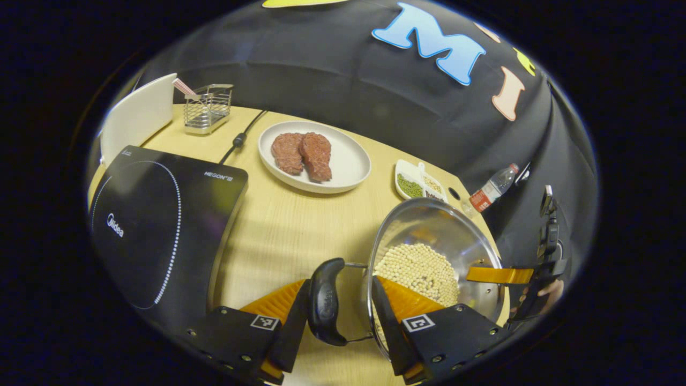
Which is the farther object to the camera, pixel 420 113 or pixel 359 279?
pixel 420 113

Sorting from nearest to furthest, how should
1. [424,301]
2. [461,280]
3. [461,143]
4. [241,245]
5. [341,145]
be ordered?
[424,301]
[241,245]
[461,280]
[341,145]
[461,143]

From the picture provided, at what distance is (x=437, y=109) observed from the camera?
44.9 cm

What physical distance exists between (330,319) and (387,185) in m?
0.32

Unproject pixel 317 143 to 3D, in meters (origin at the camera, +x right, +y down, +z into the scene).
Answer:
(-0.048, -0.116, 0.317)

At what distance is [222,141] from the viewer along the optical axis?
0.856 ft

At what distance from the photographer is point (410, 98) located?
42.4 cm

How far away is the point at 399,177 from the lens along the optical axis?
1.258 feet

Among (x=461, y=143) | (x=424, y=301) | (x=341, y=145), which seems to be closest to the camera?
(x=424, y=301)

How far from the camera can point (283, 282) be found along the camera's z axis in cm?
15.2

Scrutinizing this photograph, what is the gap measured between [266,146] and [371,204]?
0.22 metres

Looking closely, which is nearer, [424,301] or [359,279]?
[424,301]

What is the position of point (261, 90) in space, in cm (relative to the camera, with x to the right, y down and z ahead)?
(-23.9, -35.6, 37.3)

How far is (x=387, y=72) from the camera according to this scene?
1.171 ft

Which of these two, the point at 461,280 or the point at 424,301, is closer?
the point at 424,301

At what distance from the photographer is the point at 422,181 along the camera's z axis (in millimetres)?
418

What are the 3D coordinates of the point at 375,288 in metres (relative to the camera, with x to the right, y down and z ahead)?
(0.027, 0.082, 0.115)

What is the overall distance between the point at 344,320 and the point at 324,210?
0.558 feet

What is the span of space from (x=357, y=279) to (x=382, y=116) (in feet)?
1.68

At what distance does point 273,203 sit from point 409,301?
201mm

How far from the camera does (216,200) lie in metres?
0.13

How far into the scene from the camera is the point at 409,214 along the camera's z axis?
0.724 feet

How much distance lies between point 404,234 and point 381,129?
1.402 feet
